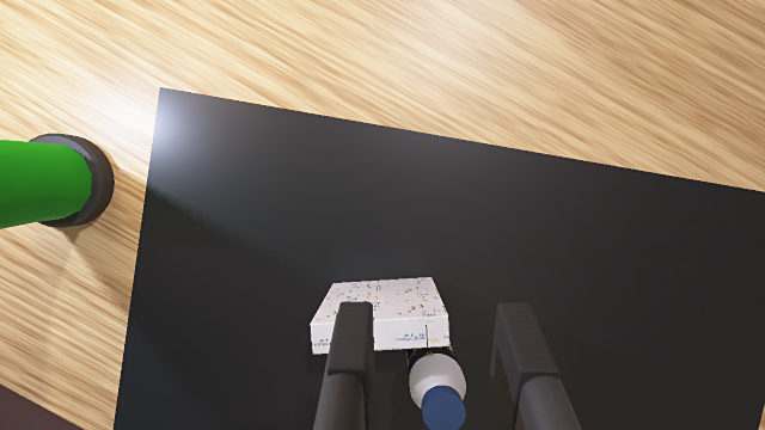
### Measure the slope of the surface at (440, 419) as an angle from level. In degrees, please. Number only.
0

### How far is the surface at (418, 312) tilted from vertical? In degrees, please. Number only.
1

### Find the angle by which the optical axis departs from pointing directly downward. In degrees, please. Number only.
4

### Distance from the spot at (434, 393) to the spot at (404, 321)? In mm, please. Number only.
55

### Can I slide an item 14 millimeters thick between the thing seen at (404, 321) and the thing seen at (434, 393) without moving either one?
Yes

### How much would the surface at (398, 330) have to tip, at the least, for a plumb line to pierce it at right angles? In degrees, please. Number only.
0

